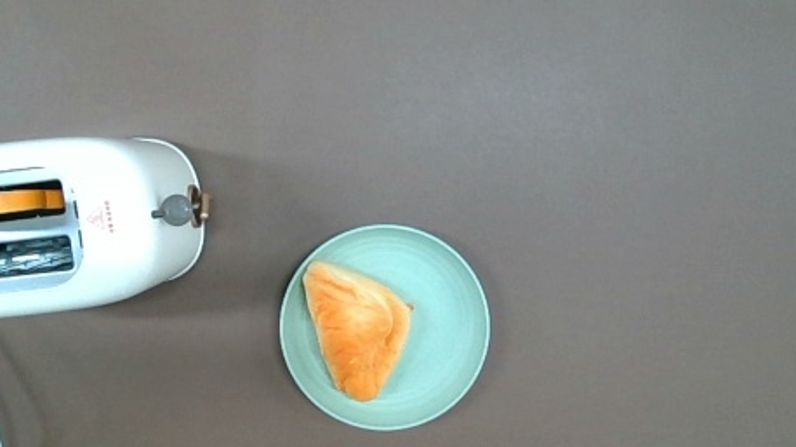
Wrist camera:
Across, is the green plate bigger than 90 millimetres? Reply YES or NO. YES
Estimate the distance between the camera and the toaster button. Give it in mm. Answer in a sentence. The toaster button sits about 513 millimetres away.
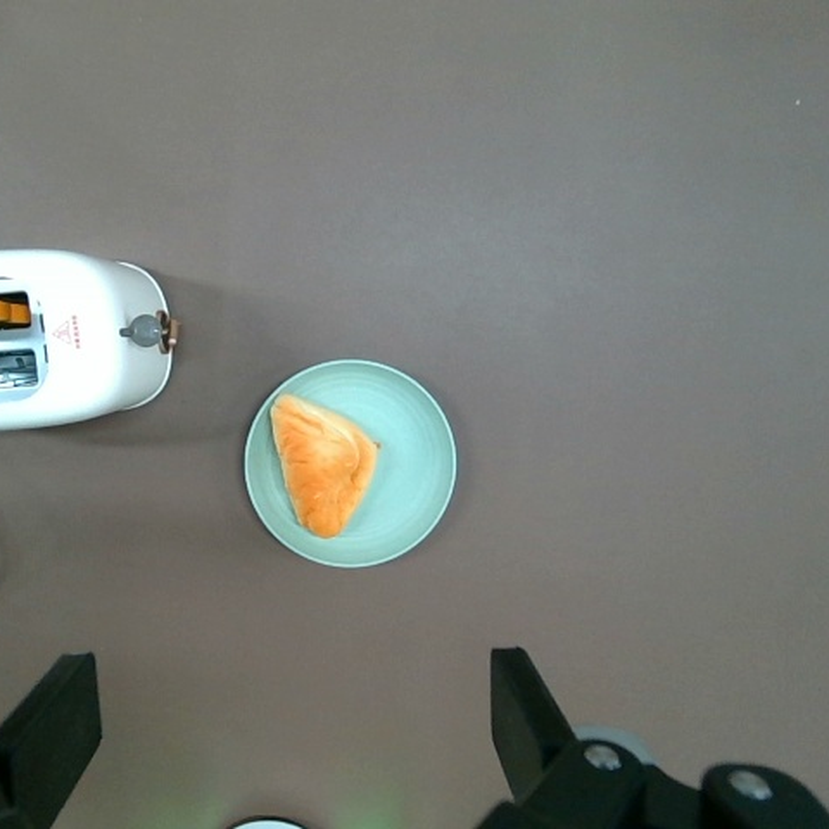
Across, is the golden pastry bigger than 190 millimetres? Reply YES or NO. NO
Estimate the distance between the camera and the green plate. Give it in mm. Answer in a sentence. The green plate sits about 641 millimetres away.
